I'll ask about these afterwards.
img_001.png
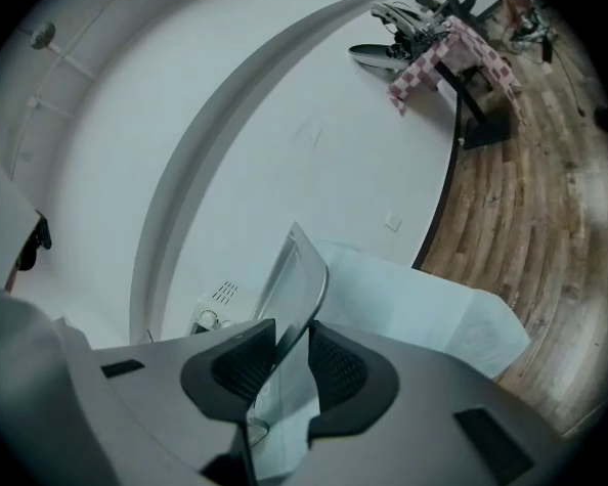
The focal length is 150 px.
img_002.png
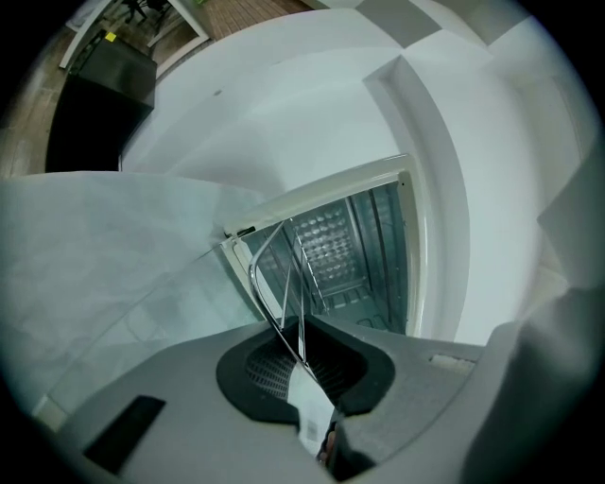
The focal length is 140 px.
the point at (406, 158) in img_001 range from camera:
58.2 centimetres
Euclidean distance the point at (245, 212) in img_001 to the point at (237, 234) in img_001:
9.0 centimetres
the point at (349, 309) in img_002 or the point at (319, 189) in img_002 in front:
The point at (319, 189) in img_002
